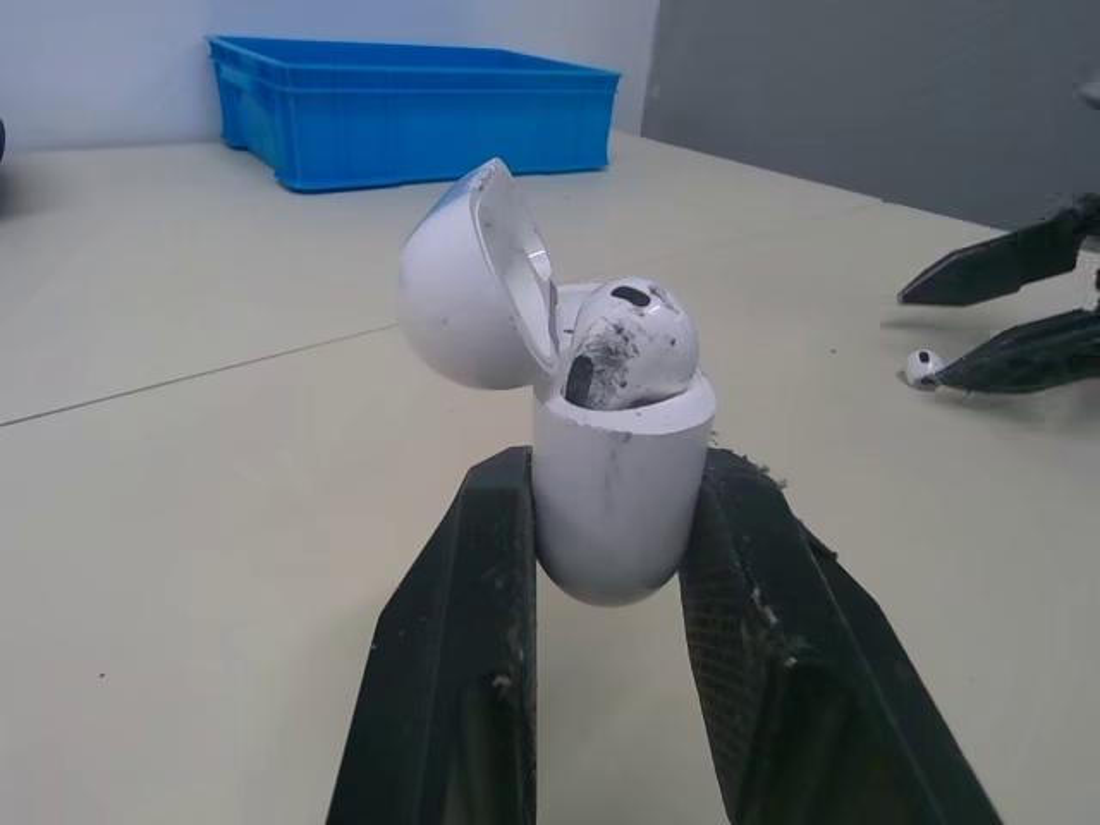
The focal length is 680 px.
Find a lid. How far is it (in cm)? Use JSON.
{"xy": [475, 287], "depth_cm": 6.6}
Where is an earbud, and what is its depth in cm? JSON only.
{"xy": [631, 356], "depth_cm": 6.9}
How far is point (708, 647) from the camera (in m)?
0.07
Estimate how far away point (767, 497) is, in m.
0.07
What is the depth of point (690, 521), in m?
0.08
